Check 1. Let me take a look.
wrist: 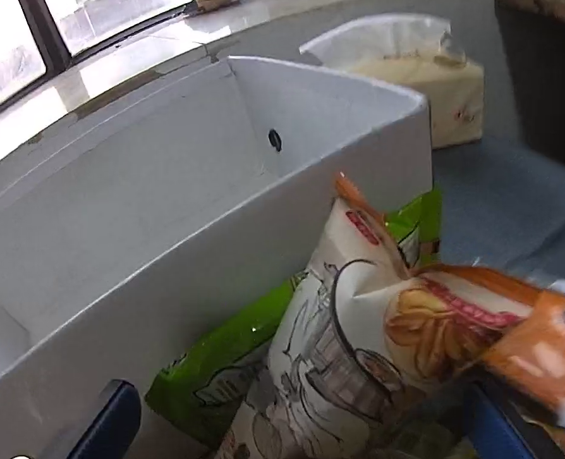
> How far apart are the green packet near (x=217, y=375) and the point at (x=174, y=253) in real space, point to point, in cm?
4.7
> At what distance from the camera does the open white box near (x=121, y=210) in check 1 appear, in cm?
30.7
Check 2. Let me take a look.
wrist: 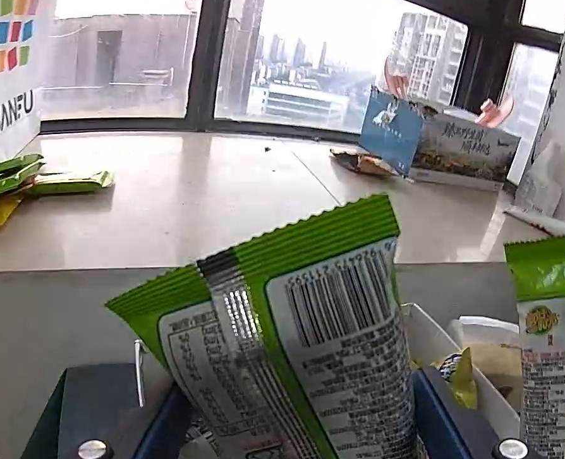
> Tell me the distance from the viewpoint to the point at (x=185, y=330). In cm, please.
8.9
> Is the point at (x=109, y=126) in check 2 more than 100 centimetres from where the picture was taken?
no
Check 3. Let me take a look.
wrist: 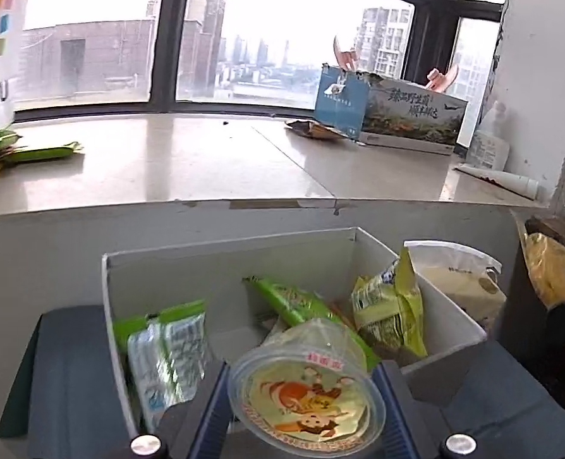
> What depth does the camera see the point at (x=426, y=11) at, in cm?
96.9
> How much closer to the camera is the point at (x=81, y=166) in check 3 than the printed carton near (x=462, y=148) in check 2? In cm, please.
26.6
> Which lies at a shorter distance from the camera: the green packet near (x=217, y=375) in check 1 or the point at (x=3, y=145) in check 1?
green packet near (x=217, y=375) in check 1
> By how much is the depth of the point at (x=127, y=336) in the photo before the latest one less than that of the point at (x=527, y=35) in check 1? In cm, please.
15.1
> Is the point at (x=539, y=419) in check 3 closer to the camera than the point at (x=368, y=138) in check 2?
yes
